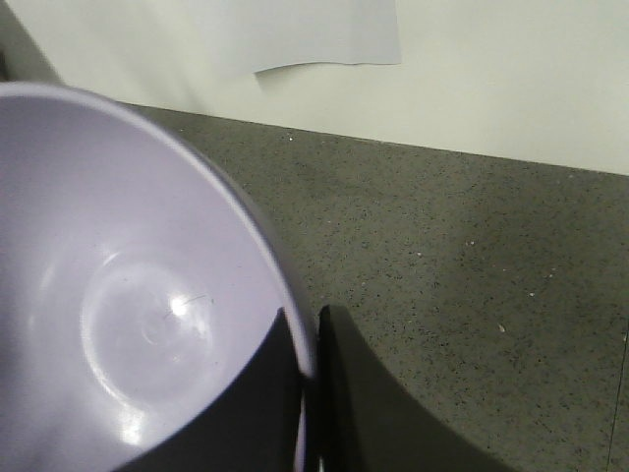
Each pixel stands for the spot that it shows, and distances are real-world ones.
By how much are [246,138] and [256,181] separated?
84 mm

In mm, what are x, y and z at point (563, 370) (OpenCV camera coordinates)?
(194, 119, 384)

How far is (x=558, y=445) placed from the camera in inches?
13.99

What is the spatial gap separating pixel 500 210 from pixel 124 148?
0.424 m

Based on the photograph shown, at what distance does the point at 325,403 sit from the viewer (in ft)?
0.301

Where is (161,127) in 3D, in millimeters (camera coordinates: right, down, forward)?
(-34, -20, 109)

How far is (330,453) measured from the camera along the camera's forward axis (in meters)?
0.087

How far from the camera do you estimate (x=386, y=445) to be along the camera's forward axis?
0.209ft

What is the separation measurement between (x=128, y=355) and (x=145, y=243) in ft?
0.123

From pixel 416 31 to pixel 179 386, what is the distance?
15.24 inches

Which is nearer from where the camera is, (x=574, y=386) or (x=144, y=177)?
(x=144, y=177)

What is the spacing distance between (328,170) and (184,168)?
0.454 metres

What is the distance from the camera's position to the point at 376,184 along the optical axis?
1.785 ft

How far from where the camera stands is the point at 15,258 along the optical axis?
0.150 meters

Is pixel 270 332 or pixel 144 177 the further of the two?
pixel 144 177

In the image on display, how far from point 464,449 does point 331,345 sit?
0.119 feet

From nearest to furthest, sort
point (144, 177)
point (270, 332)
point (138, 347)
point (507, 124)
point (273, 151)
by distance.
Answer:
point (270, 332)
point (144, 177)
point (138, 347)
point (507, 124)
point (273, 151)

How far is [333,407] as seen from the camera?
3.13 inches

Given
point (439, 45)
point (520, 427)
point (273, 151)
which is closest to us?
point (520, 427)

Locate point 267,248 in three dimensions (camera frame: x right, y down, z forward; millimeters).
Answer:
(-10, 6, 97)

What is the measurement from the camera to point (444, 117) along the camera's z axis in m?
0.509

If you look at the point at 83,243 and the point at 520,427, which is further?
the point at 520,427

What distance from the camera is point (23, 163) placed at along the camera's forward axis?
134 millimetres
